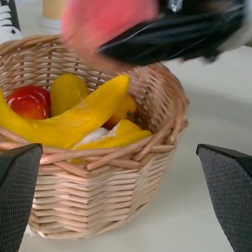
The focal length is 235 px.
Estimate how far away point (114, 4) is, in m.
0.129
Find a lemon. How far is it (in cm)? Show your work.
Location: (66, 93)
Edges: (51, 100), (84, 81)
Size in pixels = √((84 - 51)² + (100 - 81)²) = 38 px
Real size ≈ 4.5 cm
Distance = focal length × real size / size in pixels = 235 × 4.5 / 38 = 27.8 cm
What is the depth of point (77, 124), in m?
0.216
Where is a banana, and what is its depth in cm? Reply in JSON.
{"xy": [64, 119], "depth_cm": 21.7}
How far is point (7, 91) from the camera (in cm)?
26.3
